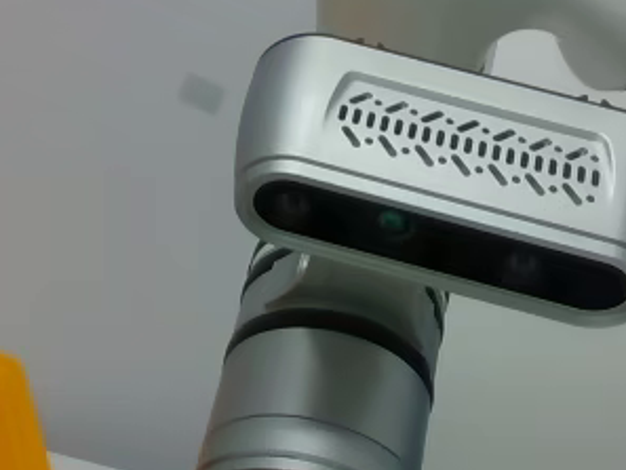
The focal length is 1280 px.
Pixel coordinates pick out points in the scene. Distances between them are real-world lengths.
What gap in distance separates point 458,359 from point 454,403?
100mm

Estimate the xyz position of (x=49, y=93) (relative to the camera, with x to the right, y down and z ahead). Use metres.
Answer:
(-0.188, -0.101, 0.915)

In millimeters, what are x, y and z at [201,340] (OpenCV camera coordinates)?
(-81, 77, 928)

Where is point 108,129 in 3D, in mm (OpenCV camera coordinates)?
(-147, -76, 918)

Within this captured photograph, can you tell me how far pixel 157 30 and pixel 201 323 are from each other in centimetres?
21.3

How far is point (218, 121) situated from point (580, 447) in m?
2.131

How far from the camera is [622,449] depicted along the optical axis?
287.2 centimetres

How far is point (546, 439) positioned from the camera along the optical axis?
286.9cm

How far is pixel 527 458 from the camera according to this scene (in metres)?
2.868

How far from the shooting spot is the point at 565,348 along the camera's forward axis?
2.856 metres

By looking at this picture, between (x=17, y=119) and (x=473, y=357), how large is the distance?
6.718 ft

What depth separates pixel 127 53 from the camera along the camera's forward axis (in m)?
0.916

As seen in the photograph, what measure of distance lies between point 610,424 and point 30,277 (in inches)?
85.32

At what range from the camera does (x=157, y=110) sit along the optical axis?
3.016ft

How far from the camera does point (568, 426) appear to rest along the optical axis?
9.413ft

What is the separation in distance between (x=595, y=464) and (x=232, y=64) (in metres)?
2.161

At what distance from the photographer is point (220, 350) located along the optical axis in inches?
36.61

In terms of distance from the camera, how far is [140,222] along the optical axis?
0.922 metres
